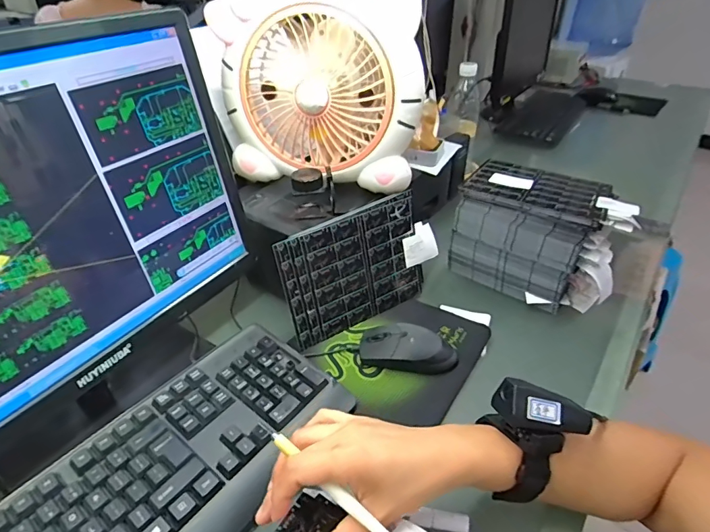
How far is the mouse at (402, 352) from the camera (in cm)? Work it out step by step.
Edge pixels: (359, 343), (458, 358)
Real span ≈ 12.0 cm
Span in the image = √((458 − 359)² + (358 − 343)²) = 100 px
Focal length ≈ 440 px
Distance from the camera = focal length × real span / span in the image = 440 × 12.0 / 100 = 52.8 cm
